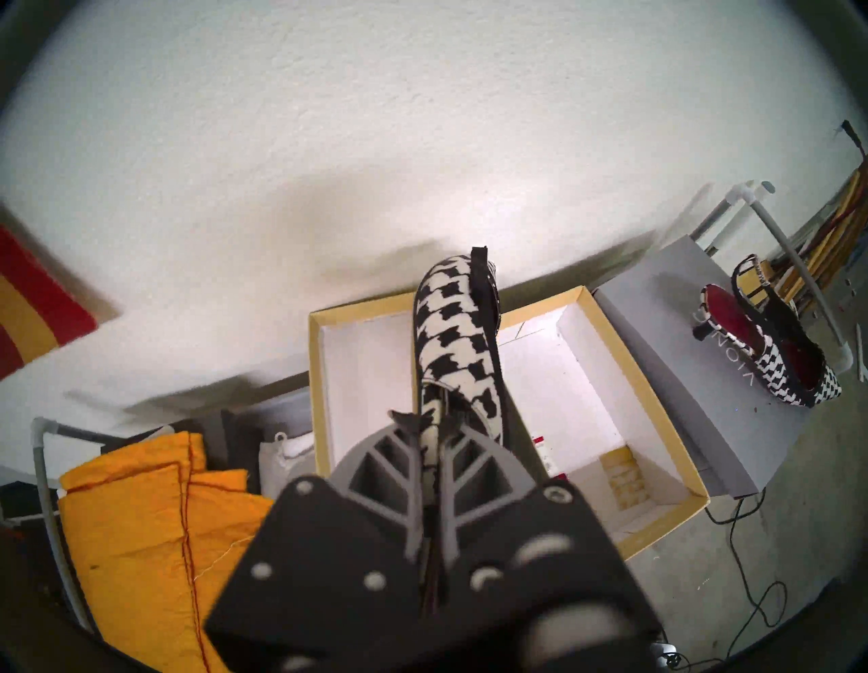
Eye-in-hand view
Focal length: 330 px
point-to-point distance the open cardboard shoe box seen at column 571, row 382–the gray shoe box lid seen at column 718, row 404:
17.3 centimeters
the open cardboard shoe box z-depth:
43.4 centimeters
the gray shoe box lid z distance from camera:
29.8 centimeters
